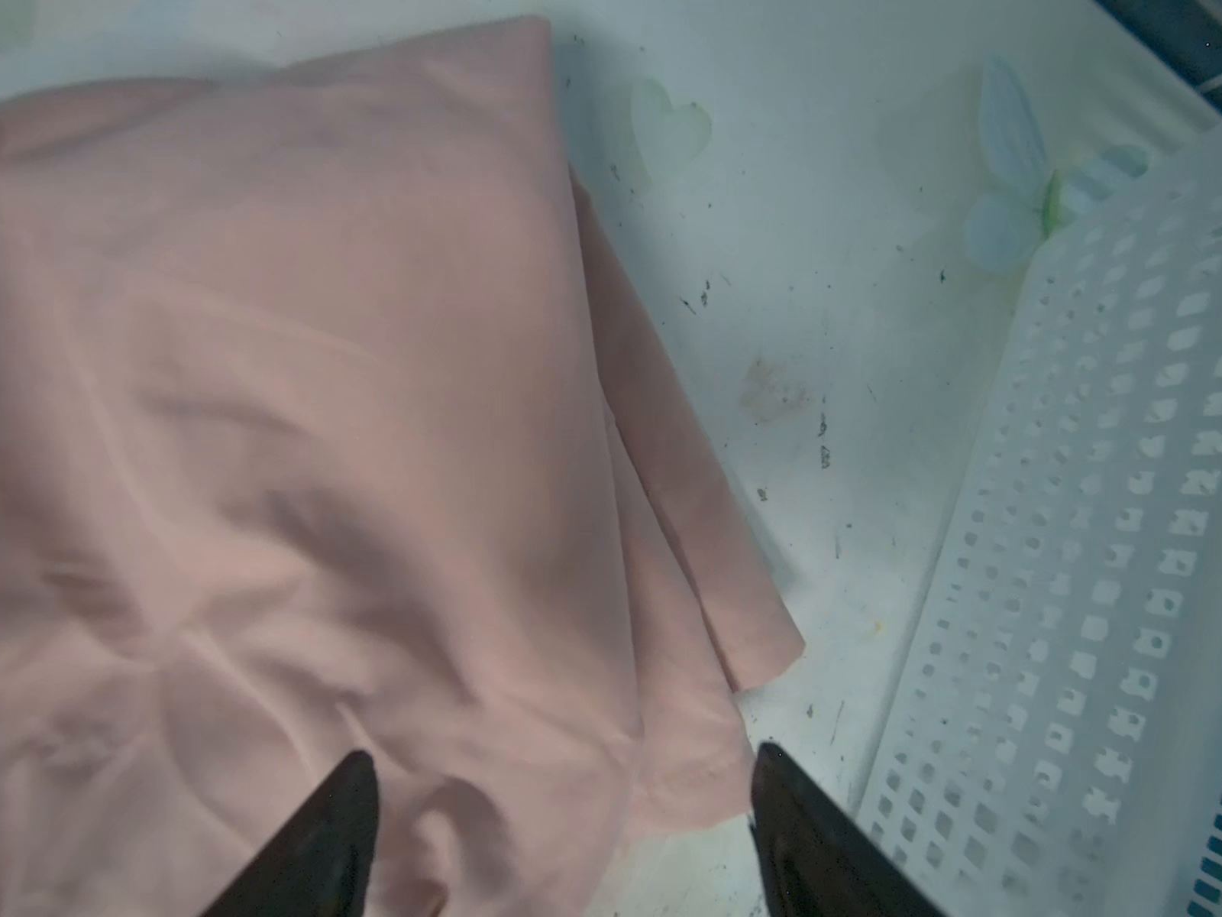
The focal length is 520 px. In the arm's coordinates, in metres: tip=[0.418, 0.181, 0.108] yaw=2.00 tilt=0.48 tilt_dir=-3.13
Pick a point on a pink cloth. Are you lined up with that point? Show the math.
Pink cloth: pixel (265, 475)
Spot straight below the gripper: (494, 615)
Error right in the image ≈ -0.063 m
Error up in the image ≈ 0.050 m
Image right, in the arm's axes = (cos(yaw), sin(yaw)) = (cos(2.00), sin(2.00)) = (-0.416, 0.909)
Image up, in the arm's axes = (-sin(yaw), cos(yaw)) = (-0.909, -0.416)
Move = error right · image right + error up · image up = -0.063 · (-0.416, 0.909) + 0.050 · (-0.909, -0.416) = (-0.019, -0.078) m
Target = tip + move = (0.418, 0.181) + (-0.019, -0.078) = (0.399, 0.103) m
Length of the move = √((-0.019)² + (-0.078)²) = 0.080 m
Lined up (within 0.02 m)? 0.080 ≥ 0.02, so no
